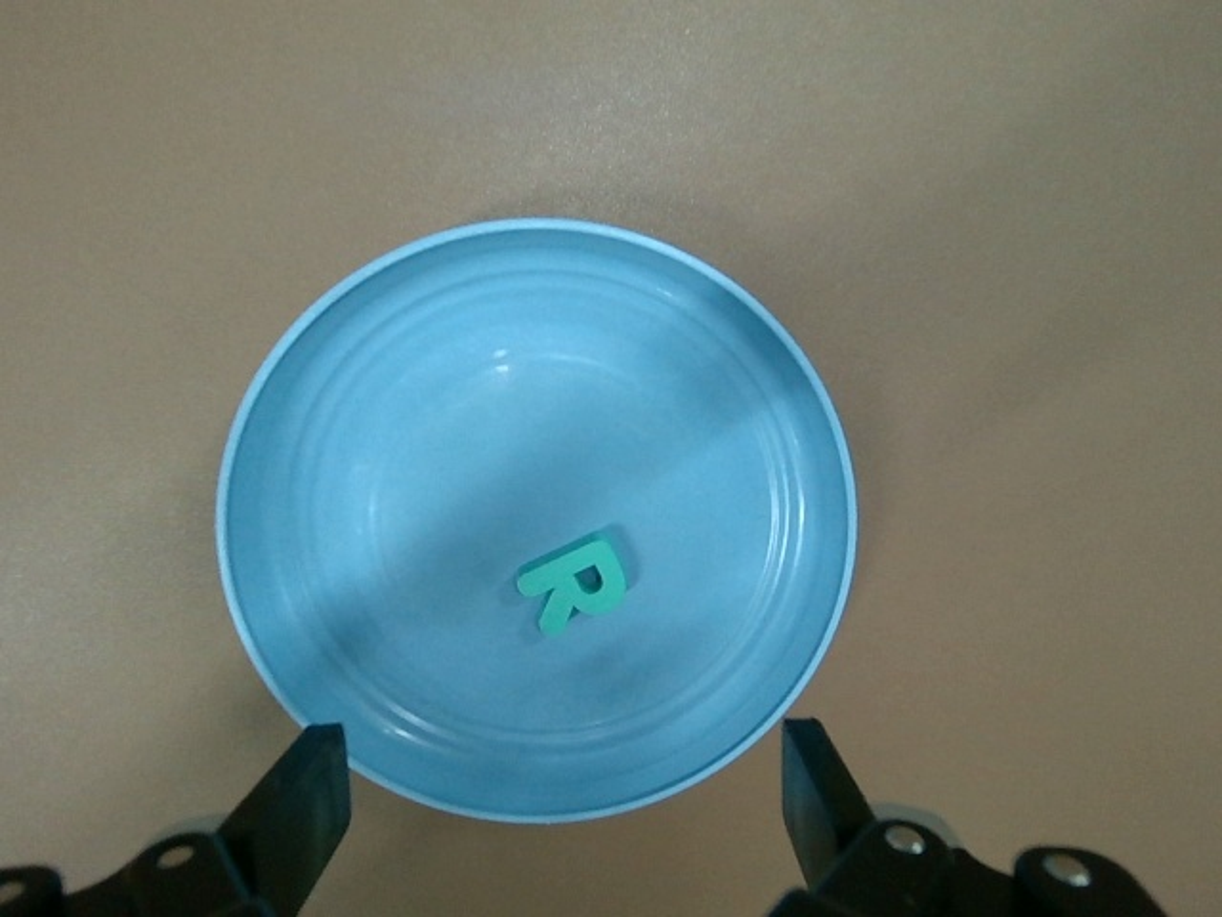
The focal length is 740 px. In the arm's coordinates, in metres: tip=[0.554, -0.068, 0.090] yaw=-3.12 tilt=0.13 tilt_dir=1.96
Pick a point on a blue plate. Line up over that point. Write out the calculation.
Blue plate: pixel (537, 514)
Spot straight below the gripper: (568, 583)
Error right in the image ≈ -0.010 m
Error up in the image ≈ 0.021 m
Image right, in the arm's axes = (cos(yaw), sin(yaw)) = (cos(-3.12), sin(-3.12)) = (-1.000, -0.022)
Image up, in the arm's axes = (-sin(yaw), cos(yaw)) = (0.022, -1.000)
Move = error right * image right + error up * image up = -0.010 * (-1.000, -0.022) + 0.021 * (0.022, -1.000) = (0.010, -0.021) m
New position = tip + move = (0.554, -0.068) + (0.010, -0.021) = (0.564, -0.089) m
Distance to move = sqrt(0.010^2 + (-0.021)^2) = 0.023 m
Already lined up (within 0.02 m)? 0.023 >= 0.02, so no
